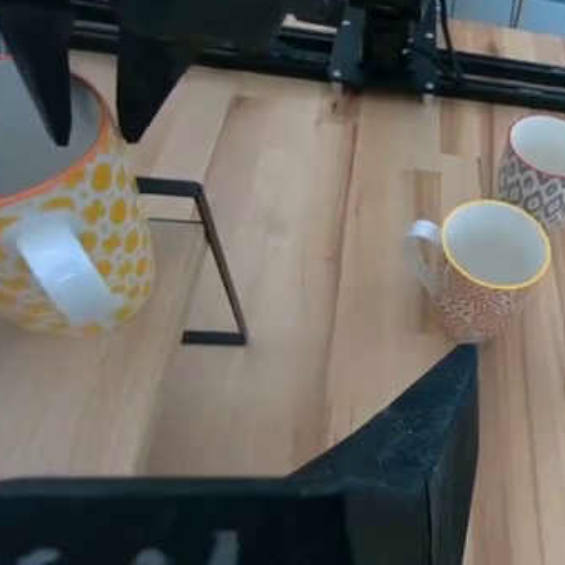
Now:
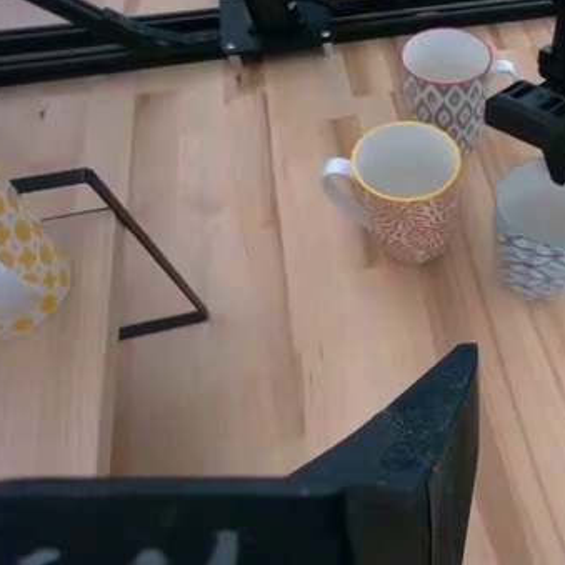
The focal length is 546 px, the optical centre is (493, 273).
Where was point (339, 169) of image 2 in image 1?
[425, 233]
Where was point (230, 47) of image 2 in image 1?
[336, 74]
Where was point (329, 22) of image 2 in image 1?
[435, 75]
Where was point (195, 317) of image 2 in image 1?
[234, 339]
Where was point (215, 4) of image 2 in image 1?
[333, 29]
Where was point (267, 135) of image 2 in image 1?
[350, 169]
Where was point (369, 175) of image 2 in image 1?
[456, 250]
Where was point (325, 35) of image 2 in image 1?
[429, 87]
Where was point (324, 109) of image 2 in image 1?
[409, 157]
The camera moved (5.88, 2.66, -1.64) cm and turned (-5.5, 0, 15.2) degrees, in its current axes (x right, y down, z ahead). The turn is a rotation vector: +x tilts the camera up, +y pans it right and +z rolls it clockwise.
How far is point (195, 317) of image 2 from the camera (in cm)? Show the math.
Same point in image 1: (234, 339)
Lens distortion: small
Without the rotation = (234, 339) rotated by (5.5, 0, -15.2) degrees = (256, 351)
Shift in x = 256 − 195 = 61 px
Pixels from centre = 256 − 493 = -237 px
Depth = (focal length × move right − pixels from centre × move ahead) ÷ shift = (546 × 5.88 − (-237) × (-1.64)) ÷ 61 = (3210.48 − 388.68) ÷ 61 = 2821.8 ÷ 61 = 46.3 cm
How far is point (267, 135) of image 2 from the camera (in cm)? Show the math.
Same point in image 1: (350, 169)
Lens distortion: small
Without the rotation = (350, 169) rotated by (5.5, 0, -15.2) degrees = (317, 157)
Shift in x = 317 − 267 = 50 px
Pixels from centre = 317 − 493 = -176 px
Depth = (focal length × move right − pixels from centre × move ahead) ÷ shift = (546 × 5.88 − (-176) × (-1.64)) ÷ 50 = (3210.48 − 288.64) ÷ 50 = 2921.84 ÷ 50 = 58.4 cm
